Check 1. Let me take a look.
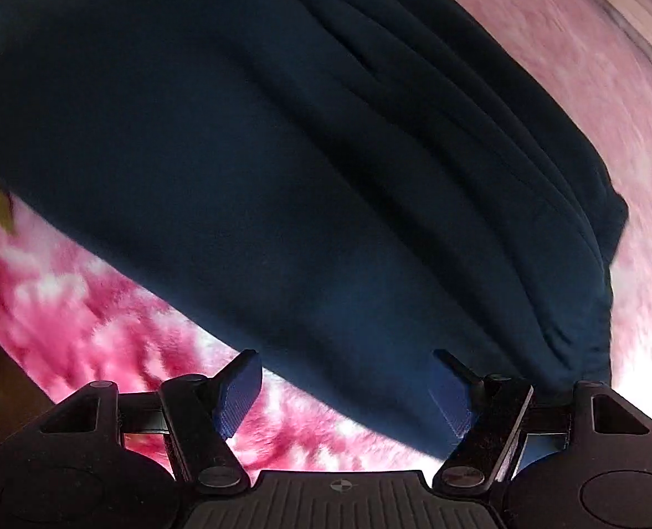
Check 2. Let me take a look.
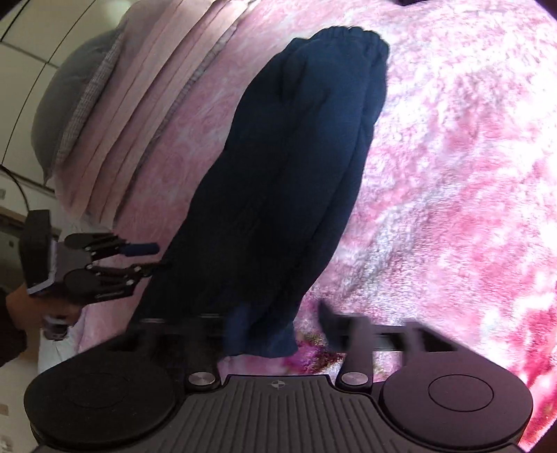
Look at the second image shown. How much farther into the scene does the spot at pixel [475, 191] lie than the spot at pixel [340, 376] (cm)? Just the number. 7.8
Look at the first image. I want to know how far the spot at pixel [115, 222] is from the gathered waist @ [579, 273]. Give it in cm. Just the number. 29.8
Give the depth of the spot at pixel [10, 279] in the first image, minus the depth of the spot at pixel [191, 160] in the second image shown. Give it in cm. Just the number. -25.5
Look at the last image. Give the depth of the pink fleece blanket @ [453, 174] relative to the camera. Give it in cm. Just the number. 15.3
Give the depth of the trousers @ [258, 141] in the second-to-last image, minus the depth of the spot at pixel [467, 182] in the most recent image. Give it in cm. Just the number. 7.8
